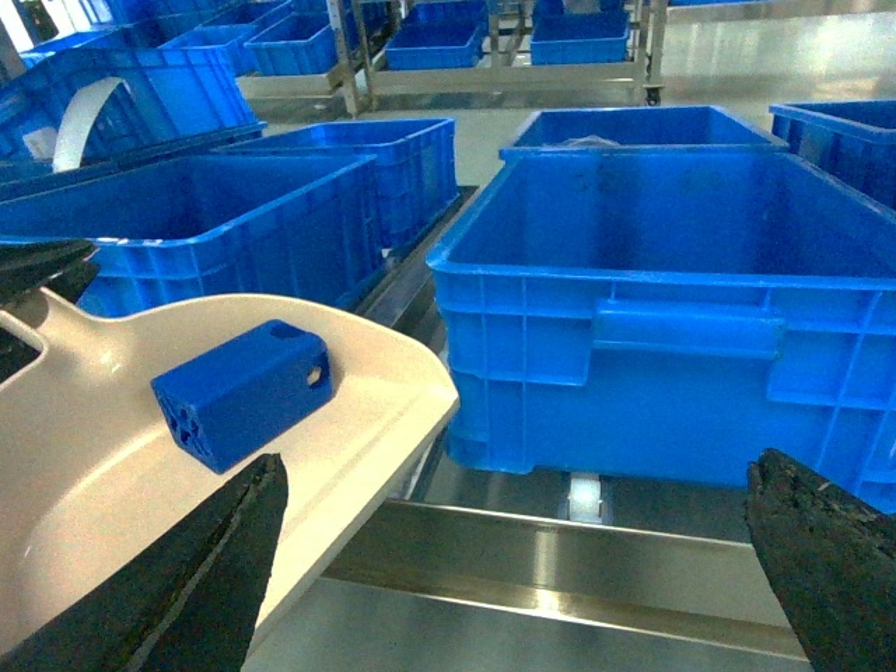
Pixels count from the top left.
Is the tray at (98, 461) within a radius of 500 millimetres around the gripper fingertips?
yep
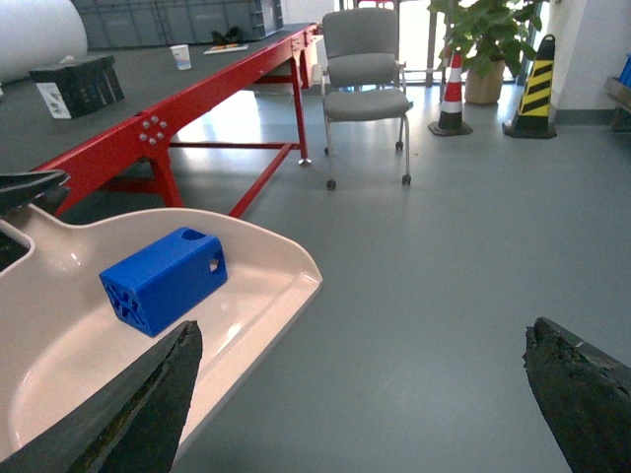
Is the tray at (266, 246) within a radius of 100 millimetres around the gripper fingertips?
nope
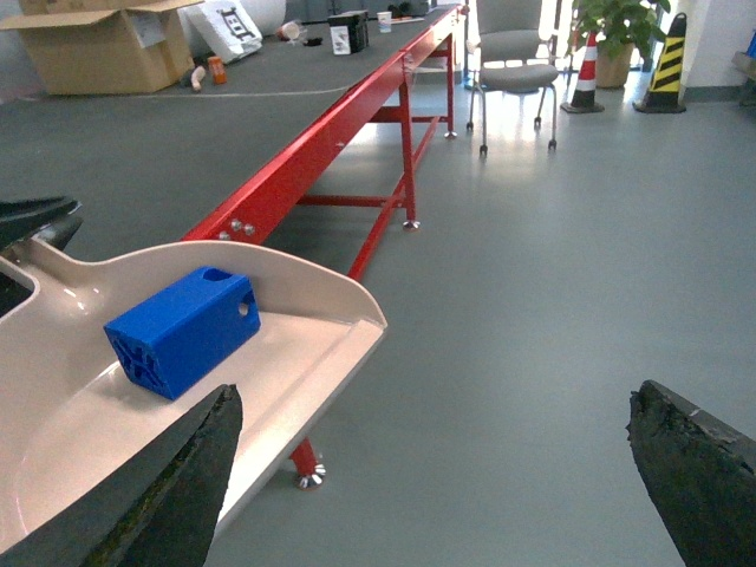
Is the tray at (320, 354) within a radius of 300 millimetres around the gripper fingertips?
yep
